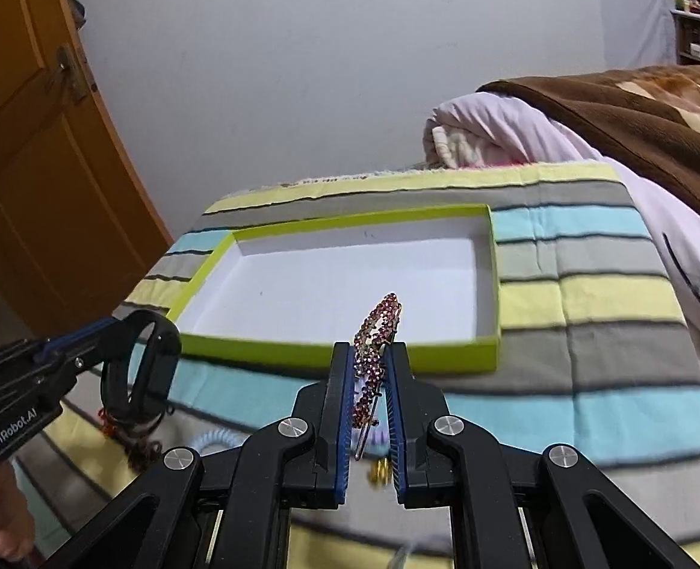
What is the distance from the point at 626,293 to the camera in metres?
0.22

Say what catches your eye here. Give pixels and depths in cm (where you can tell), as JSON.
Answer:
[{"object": "wooden door", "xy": [7, 129]}, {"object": "green tray", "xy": [308, 352], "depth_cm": 24.8}, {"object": "red jewelled hair clip", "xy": [375, 345]}]

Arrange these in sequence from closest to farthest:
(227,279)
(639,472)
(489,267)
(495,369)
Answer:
(639,472) → (495,369) → (489,267) → (227,279)

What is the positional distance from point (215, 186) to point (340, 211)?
3.538 feet

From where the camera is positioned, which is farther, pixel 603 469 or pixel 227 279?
pixel 227 279

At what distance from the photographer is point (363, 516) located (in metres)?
0.18

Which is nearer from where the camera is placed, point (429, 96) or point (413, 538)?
point (413, 538)

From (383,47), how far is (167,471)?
1.36 meters

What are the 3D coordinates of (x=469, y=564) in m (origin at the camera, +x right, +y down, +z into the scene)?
(0.017, 0.043, 0.042)

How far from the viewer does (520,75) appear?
1.21 metres

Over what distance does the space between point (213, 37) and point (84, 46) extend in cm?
52.2

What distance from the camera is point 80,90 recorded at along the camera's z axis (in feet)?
2.35

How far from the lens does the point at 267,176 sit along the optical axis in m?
1.34

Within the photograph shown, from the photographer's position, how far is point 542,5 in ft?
3.35

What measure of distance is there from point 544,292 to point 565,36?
5.110ft

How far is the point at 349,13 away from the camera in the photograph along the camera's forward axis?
3.311 feet

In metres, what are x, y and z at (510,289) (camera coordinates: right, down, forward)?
(0.123, 0.005, 0.265)

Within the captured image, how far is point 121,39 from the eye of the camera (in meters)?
0.90
